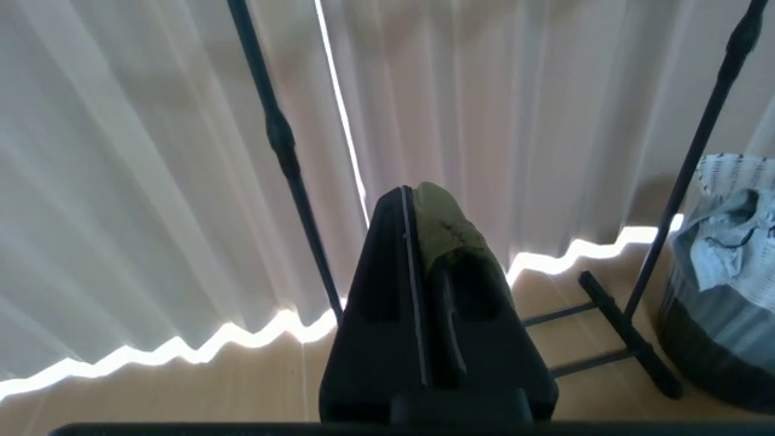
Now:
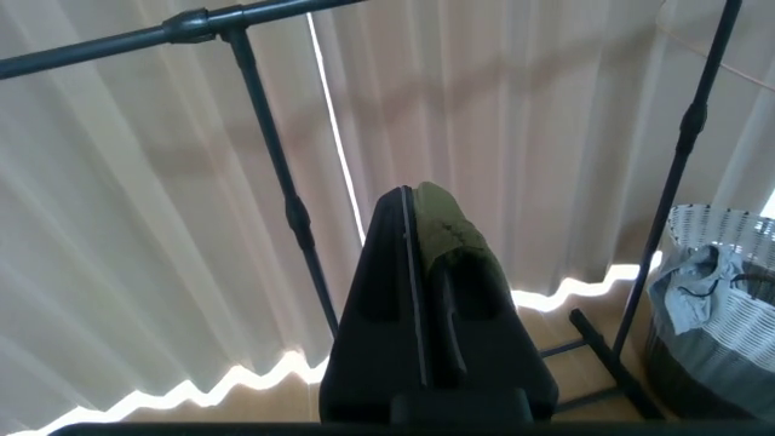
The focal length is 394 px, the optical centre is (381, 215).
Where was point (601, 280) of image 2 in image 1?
[613, 241]
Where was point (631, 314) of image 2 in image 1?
[647, 274]
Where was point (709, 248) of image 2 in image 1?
[746, 193]
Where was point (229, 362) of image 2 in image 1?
[220, 319]
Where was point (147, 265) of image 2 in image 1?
[128, 210]
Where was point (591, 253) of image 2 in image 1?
[604, 213]
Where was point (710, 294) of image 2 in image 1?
[742, 245]
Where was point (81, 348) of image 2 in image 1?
[64, 299]
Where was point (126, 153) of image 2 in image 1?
[95, 77]
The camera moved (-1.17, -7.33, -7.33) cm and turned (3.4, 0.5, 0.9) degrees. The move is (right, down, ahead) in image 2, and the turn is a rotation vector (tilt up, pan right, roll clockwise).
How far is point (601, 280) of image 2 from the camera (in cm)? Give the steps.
Match in image 1: (613, 241)
Lens distortion: small
Corrected for the turn = (613, 241) rotated by (-3.4, -0.5, -0.9) degrees = (610, 261)
Disparity in y = 261 - 280 = -19 px
Pixels from centre = 261 - 215 = 46 px
Depth = (focal length * move down - pixels from centre * move ahead) / disparity = (394 * (-7.33) - 46 * (-7.33)) / (-19) = (-2888.02 - (-337.18)) / (-19) = -2550.84 / (-19) = 134.3 cm
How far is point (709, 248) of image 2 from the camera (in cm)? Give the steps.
Match in image 1: (746, 193)
Lens distortion: too large to triangulate
Depth: about 75.0 cm
